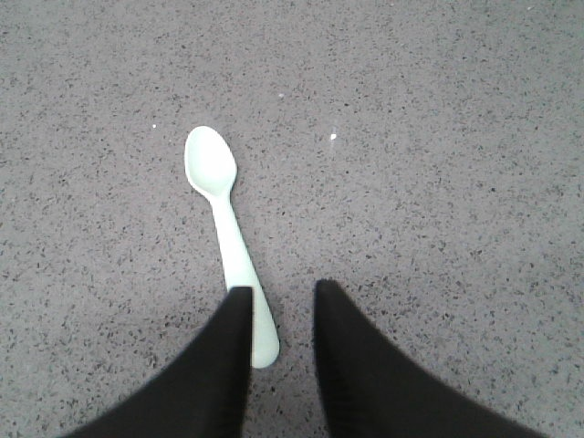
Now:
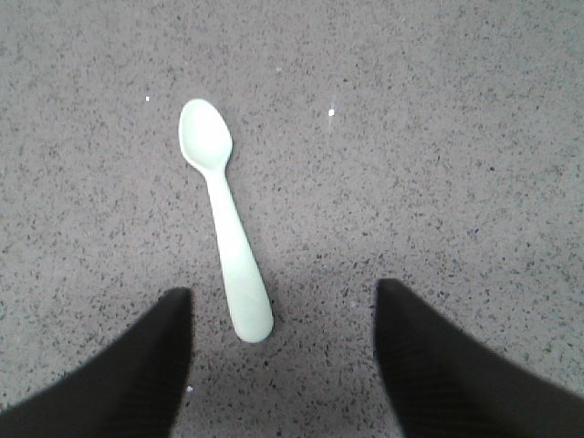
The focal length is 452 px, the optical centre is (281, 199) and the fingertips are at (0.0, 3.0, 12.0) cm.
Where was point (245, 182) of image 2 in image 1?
[249, 206]
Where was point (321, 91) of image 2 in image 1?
[323, 116]
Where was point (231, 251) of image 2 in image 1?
[236, 276]
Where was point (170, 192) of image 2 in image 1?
[176, 217]
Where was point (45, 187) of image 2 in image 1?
[54, 215]
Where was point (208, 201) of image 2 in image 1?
[214, 226]
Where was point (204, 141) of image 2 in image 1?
[210, 168]
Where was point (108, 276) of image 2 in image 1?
[115, 303]
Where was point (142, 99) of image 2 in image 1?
[149, 127]
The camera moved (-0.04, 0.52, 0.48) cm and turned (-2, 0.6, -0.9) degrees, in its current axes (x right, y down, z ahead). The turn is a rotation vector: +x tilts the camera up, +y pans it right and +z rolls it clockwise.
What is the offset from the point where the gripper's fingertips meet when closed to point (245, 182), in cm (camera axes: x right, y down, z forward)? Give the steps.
Match in image 1: (249, 206)
Lens distortion: small
With the camera's turn undone = (249, 206) rotated by (2, -0.6, 0.9) degrees = (244, 190)
Parallax in y = 190 - 182 = 8 px, too small to triangulate
Depth ≈ 29.8 cm
Right of the camera = (x - centre x) · depth / focal length = (245 - 281) · 29.8 / 452 = -2.4 cm
Down from the camera = (y - centre y) · depth / focal length = (182 - 199) · 29.8 / 452 = -1.1 cm
From the fingertips = (right, down, depth) - fingertips = (-2.4, -1.1, 29.8) - (0.0, 3.0, 12.0) = (-2.4, -4.1, 17.8) cm
Would the fingertips close on that exact spot? no
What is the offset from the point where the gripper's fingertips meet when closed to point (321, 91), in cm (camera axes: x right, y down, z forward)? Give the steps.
Match in image 1: (323, 116)
Lens distortion: small
With the camera's turn undone = (323, 116) rotated by (2, -0.6, 0.9) degrees = (320, 100)
Parallax in y = 100 - 91 = 9 px, too small to triangulate
Depth ≈ 33.2 cm
Right of the camera = (x - centre x) · depth / focal length = (321 - 281) · 33.2 / 452 = 2.9 cm
Down from the camera = (y - centre y) · depth / focal length = (91 - 199) · 33.2 / 452 = -7.9 cm
From the fingertips = (right, down, depth) - fingertips = (2.9, -7.9, 33.2) - (0.0, 3.0, 12.0) = (2.9, -10.9, 21.2) cm
Would the fingertips close on that exact spot? no
